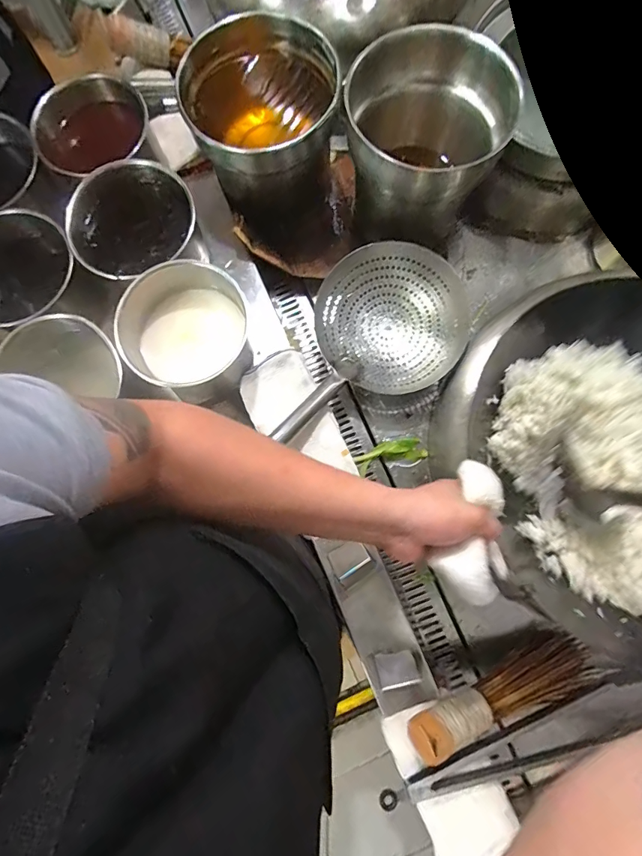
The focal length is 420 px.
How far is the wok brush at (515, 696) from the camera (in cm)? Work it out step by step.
Edges: (412, 747), (586, 648)
True size parallel to the image plane ≈ 27.2 cm
Size in pixels = √((586 − 412)² + (747 − 648)²) = 200 px
Depth = focal length × true size / size in pixels = 420 × 27.2 / 200 = 57.1 cm
